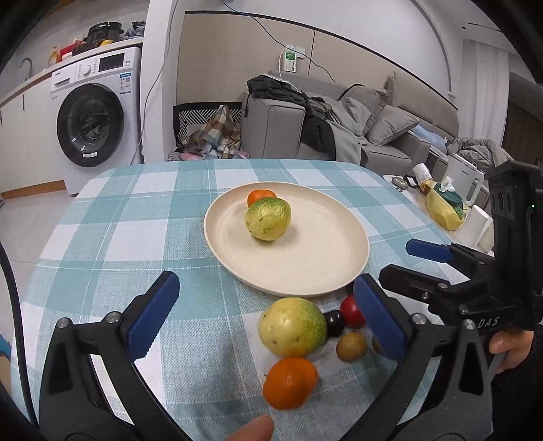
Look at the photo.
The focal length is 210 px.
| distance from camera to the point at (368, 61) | 1355 millimeters. |
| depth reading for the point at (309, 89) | 1398 millimeters. |
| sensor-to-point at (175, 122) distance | 1330 millimeters. |
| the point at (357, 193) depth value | 390 millimeters. |
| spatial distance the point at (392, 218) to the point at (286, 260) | 237 millimeters. |
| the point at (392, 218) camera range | 329 millimeters. |
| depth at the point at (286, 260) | 225 millimeters. |
